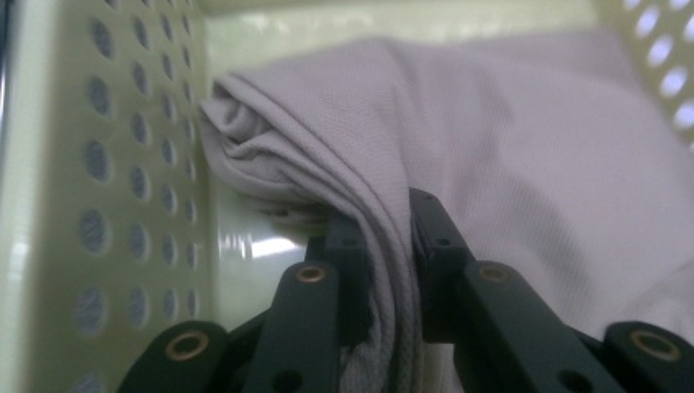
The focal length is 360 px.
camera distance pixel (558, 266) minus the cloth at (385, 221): 0.8 inches
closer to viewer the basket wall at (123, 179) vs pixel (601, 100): The basket wall at (123, 179)
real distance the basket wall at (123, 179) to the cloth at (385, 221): 2.5 inches
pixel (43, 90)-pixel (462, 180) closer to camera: Pixel (43, 90)
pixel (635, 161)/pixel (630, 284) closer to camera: Pixel (630, 284)
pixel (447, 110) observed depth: 5.3 inches
